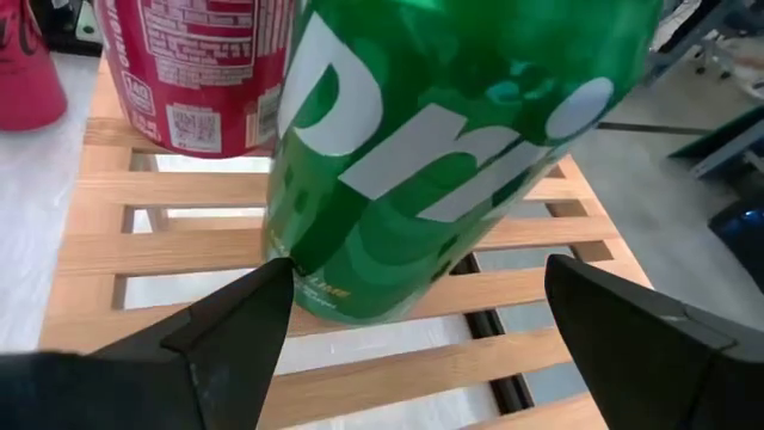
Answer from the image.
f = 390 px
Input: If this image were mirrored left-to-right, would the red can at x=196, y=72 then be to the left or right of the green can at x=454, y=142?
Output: right
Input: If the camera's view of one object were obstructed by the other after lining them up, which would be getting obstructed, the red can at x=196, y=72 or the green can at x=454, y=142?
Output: the red can
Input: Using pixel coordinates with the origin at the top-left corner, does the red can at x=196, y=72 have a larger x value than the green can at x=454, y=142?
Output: no
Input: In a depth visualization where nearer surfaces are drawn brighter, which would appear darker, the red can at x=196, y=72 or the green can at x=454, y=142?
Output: the red can
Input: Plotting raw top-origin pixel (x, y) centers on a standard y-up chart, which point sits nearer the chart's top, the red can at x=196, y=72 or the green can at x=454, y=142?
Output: the green can
